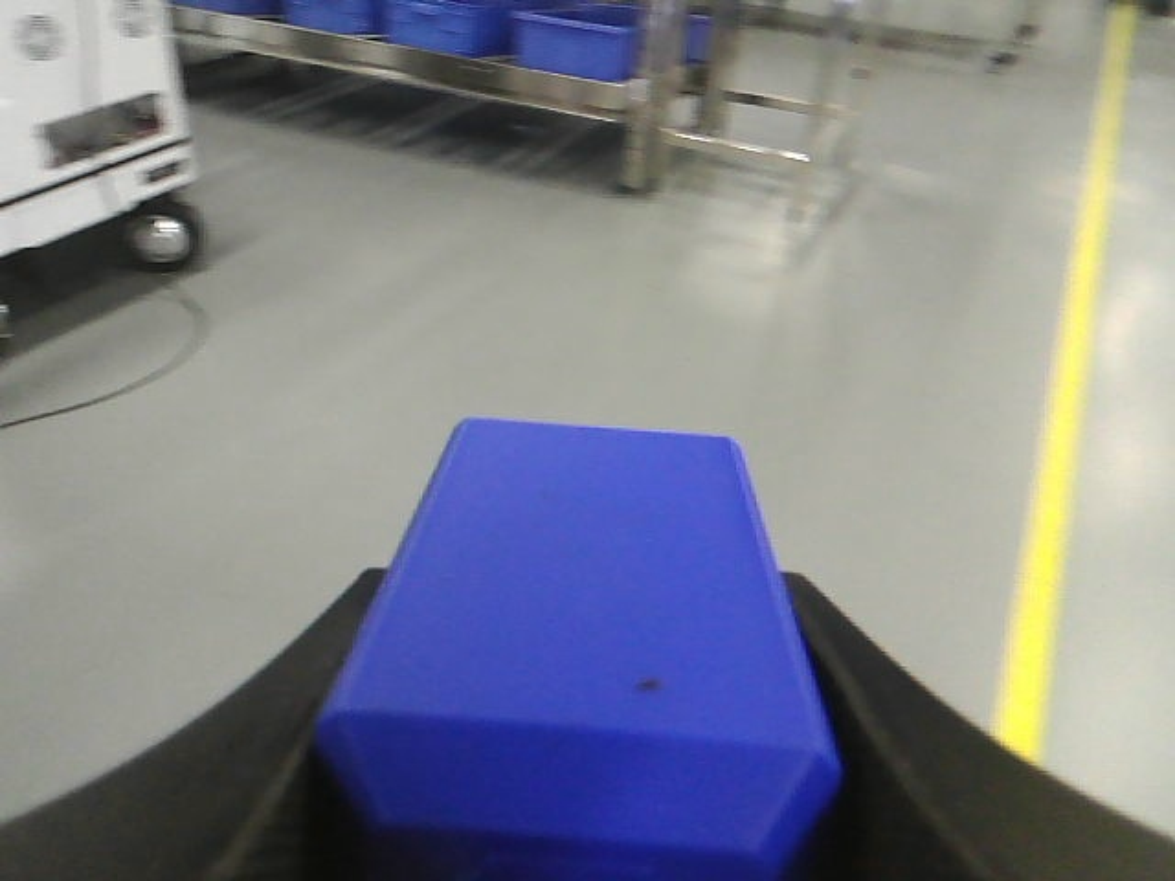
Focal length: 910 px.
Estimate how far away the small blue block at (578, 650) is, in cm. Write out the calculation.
Real size ≈ 4.5 cm
Opposite edges: (353, 650), (805, 650)
Size in the image = 805 - 353 = 452 px
Depth = focal length × real size / size in the image = 910 × 4.5 / 452 = 9.1 cm
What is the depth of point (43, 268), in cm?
219.6
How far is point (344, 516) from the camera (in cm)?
160.5
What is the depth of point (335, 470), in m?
1.712
